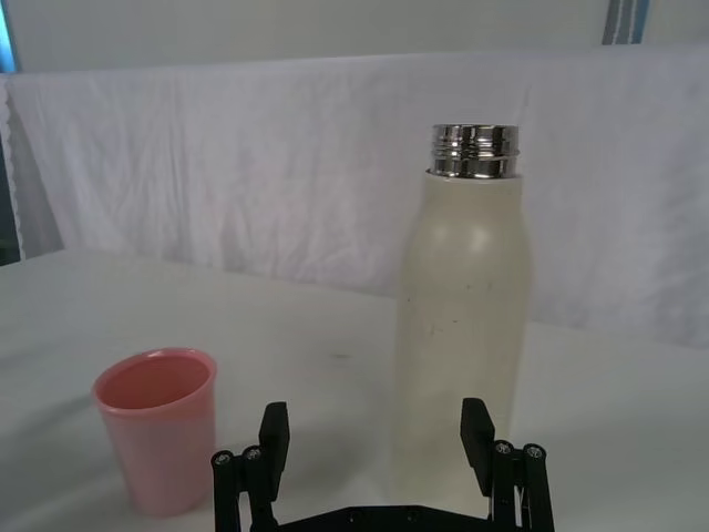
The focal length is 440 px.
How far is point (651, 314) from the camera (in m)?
0.53
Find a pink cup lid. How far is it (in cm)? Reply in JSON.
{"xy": [157, 427], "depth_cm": 23.3}
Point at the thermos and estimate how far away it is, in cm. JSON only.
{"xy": [465, 321], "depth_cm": 20.7}
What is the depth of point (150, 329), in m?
0.50
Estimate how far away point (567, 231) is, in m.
0.53
